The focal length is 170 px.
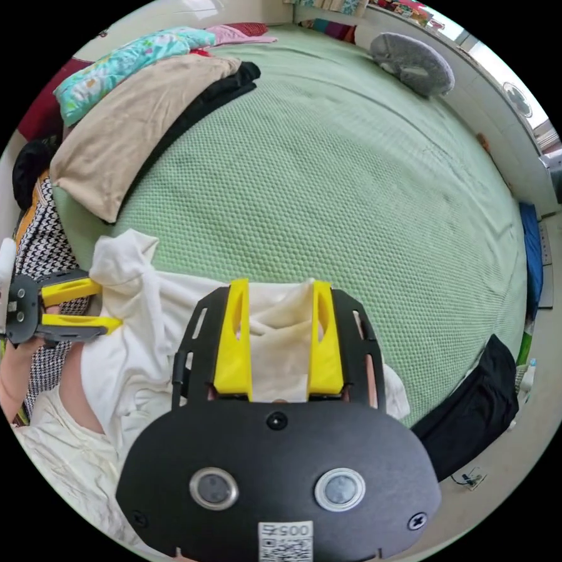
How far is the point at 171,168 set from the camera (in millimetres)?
194

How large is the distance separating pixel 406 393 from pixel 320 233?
25.3cm

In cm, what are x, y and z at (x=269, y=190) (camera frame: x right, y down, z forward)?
(-1.4, -11.1, 19.9)

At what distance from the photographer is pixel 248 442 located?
37mm

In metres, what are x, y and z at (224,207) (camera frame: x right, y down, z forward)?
(-0.067, -0.089, 0.195)

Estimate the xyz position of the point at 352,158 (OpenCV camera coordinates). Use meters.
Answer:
(0.106, -0.184, 0.213)

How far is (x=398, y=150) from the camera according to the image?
0.727ft

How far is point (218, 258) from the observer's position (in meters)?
0.192

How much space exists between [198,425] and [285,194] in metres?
0.223

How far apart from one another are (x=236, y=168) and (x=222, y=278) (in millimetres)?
145

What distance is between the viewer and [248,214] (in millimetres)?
196

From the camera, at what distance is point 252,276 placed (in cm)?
19.2

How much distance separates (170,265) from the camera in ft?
0.614

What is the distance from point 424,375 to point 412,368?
0.034 meters

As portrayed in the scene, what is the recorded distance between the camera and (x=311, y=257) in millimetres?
197

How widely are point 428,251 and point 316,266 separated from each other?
182mm

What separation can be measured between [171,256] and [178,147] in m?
0.177

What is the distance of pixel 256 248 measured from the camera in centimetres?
19.5
